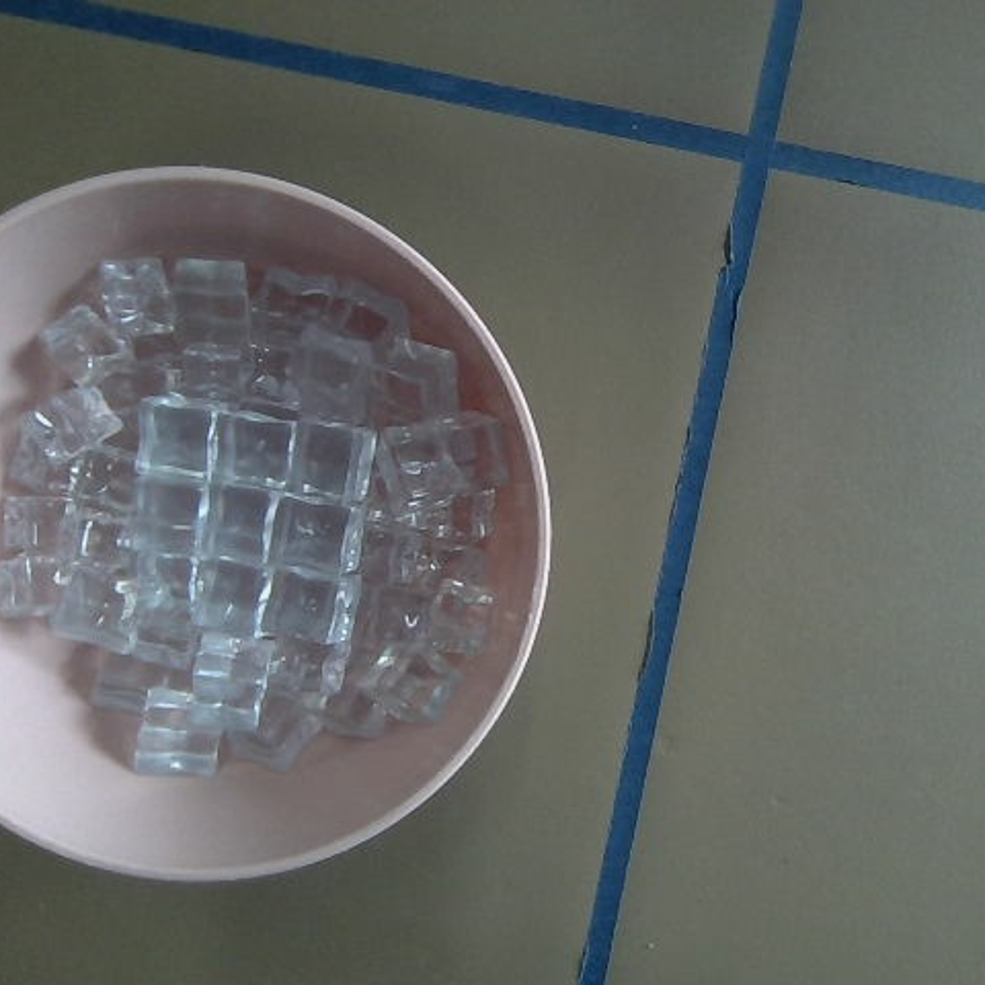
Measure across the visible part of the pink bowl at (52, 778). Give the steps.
Physical size ≈ 19.8 cm
Opposite edges: (261, 177), (261, 873)
Size in pixels = 873 − 177 = 696 px
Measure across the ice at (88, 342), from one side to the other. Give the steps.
Physical size ≈ 2.1 cm
Opposite edges: (62, 369), (107, 324)
Size in pixels = √((107 − 62)² + (369 − 324)²) = 64 px
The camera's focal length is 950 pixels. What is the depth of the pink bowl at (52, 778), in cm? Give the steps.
Depth = focal length × physical size / size in pixels = 950 × 19.8 / 696 = 27.0 cm
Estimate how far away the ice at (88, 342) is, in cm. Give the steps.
Depth = focal length × physical size / size in pixels = 950 × 2.1 / 64 = 31.2 cm
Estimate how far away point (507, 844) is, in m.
0.370
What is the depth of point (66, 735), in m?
0.304
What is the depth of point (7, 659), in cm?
30.7
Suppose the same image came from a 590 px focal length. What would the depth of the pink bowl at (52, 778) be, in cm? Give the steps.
Depth = focal length × physical size / size in pixels = 590 × 19.8 / 696 = 16.8 cm
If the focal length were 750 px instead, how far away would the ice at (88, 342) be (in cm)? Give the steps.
Depth = focal length × physical size / size in pixels = 750 × 2.1 / 64 = 24.6 cm
